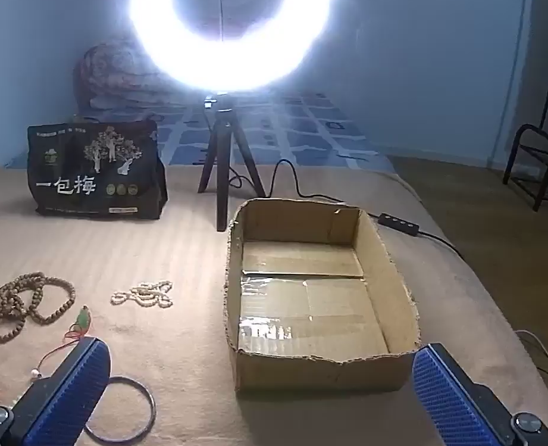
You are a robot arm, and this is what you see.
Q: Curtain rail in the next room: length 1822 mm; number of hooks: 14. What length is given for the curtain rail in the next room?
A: The curtain rail's length is given as 1822 mm.
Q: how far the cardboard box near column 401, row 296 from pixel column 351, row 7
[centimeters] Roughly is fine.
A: I get 168 cm.
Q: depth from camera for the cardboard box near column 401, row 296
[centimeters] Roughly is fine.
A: Depth: 36 cm.
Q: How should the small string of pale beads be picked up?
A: Grip it gently and lift it slowly so the string doesn't snap or tangle.
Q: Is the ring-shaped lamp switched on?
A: Yes, it is.
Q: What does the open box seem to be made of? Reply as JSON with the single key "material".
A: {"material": "cardboard"}
